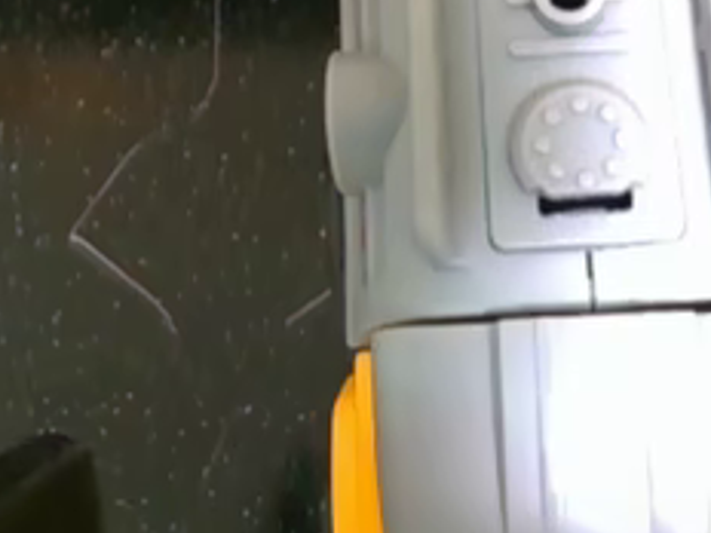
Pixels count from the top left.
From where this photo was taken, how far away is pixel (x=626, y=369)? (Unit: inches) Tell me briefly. The camera sees pixel (x=626, y=369) at a depth of 3.3 in.
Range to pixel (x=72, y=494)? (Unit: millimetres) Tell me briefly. In camera coordinates, pixel (x=72, y=494) has a depth of 101 mm.
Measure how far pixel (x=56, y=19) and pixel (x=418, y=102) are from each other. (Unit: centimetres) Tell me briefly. The distance from pixel (x=56, y=19) to pixel (x=418, y=102) is 10.5 cm.
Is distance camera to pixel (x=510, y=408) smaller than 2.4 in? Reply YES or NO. NO.
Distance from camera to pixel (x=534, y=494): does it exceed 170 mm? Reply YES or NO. NO.
